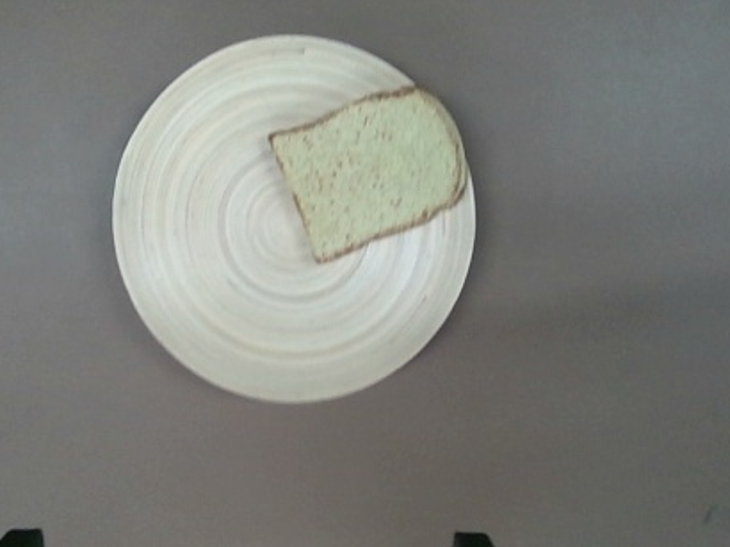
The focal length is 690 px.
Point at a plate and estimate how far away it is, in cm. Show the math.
Location: (280, 326)
Edges: (197, 64), (380, 378)
Size in the image = √((380 − 197)² + (378 − 64)²) = 363 px
True size ≈ 30.2 cm
Distance = focal length × true size ÷ size in the image = 690 × 30.2 ÷ 363 = 57.4 cm
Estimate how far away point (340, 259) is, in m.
0.60
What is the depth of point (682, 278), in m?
0.60
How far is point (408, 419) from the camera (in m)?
0.64
